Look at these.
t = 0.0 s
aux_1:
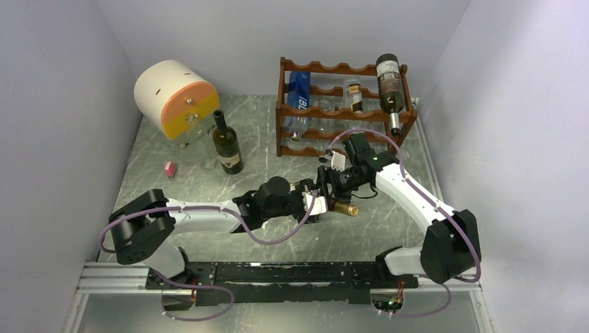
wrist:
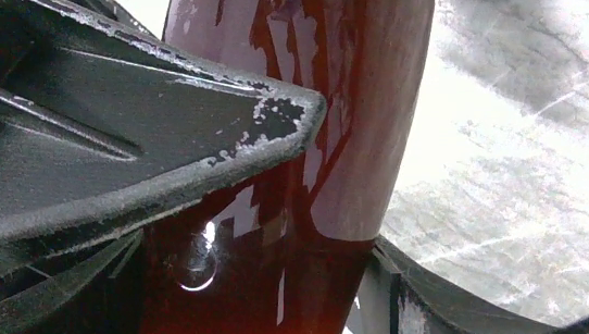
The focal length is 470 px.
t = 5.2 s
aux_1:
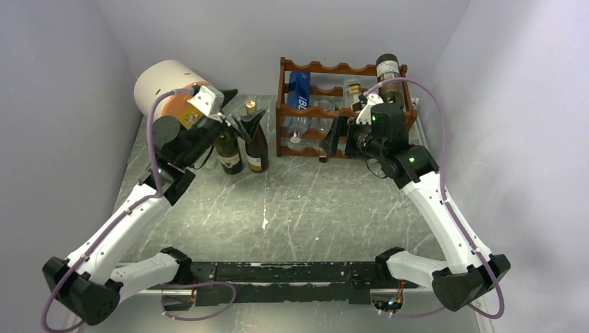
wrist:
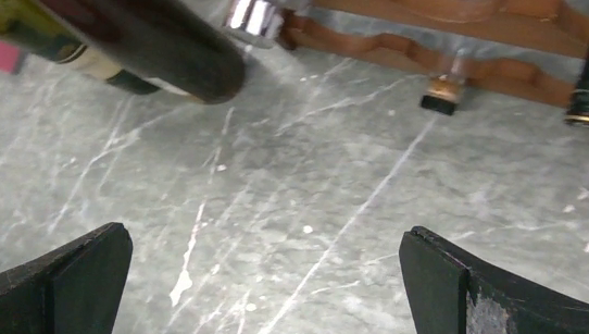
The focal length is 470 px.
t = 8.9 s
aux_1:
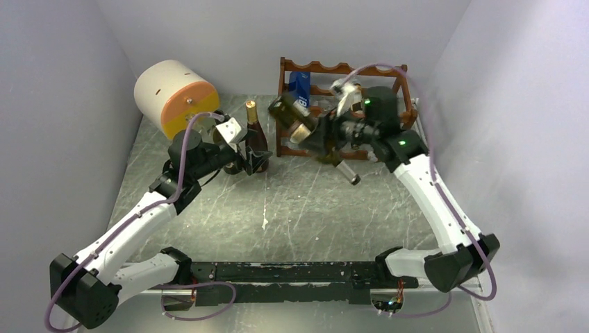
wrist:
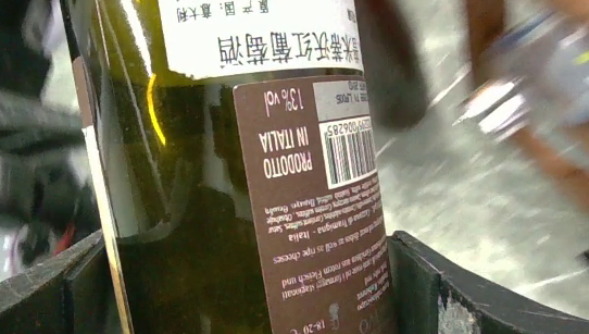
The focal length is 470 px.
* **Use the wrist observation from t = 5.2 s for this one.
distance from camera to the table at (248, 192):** 46.9cm
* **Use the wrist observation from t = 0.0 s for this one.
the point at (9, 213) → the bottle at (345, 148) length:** 6.9cm
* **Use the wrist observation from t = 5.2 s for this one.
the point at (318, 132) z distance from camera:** 45.1cm
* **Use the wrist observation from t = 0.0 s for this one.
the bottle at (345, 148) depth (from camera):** 10.8cm
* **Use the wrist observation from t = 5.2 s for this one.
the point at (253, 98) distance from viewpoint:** 48.0cm
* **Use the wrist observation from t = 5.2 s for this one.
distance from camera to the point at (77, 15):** 31.8cm
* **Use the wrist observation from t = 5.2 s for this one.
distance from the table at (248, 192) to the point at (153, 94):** 16.5cm
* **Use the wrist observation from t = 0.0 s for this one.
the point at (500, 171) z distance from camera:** 23.0cm
